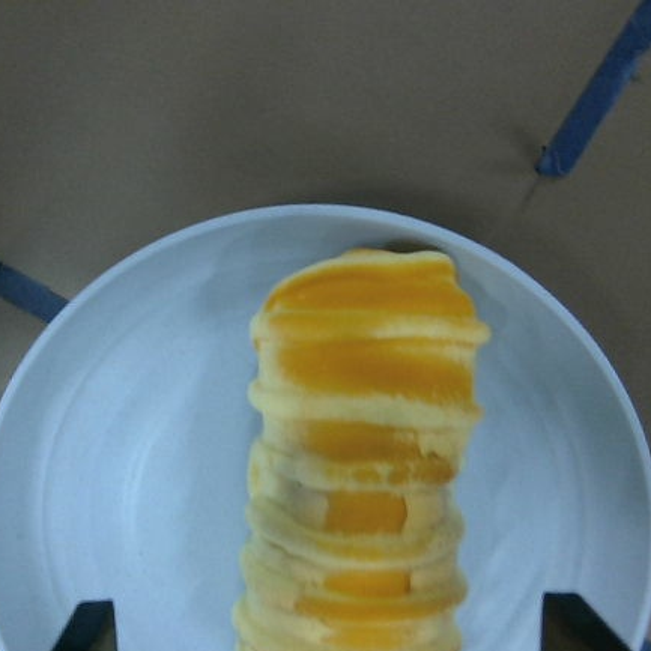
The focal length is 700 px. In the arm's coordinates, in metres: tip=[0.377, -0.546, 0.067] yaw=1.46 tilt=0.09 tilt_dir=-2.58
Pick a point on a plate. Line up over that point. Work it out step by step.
Plate: at (110, 492)
Spot straight below the gripper: (322, 580)
Offset right in the picture ~ -0.068 m
Offset up in the picture ~ 0.014 m
Picture right, in the arm's axes = (cos(yaw), sin(yaw)) = (cos(1.46), sin(1.46)) = (0.111, 0.994)
Picture up, in the arm's axes = (-sin(yaw), cos(yaw)) = (-0.994, 0.111)
Move = offset right * picture right + offset up * picture up = -0.068 * (0.111, 0.994) + 0.014 * (-0.994, 0.111) = (-0.021, -0.066) m
New position = tip + move = (0.377, -0.546) + (-0.021, -0.066) = (0.356, -0.612) m
Distance to move = sqrt((-0.021)**2 + (-0.066)**2) = 0.069 m
Lined up before the move (within 0.02 m)? 0.069 >= 0.02, so no
